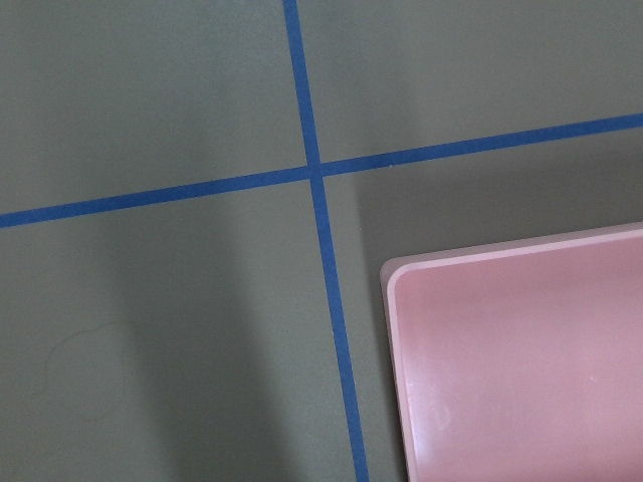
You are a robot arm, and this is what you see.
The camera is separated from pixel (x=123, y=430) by 14.2in.
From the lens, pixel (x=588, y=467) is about 14.2in away.
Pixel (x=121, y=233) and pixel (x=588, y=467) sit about 15.9in from each other.
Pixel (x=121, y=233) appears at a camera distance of 13.7in.
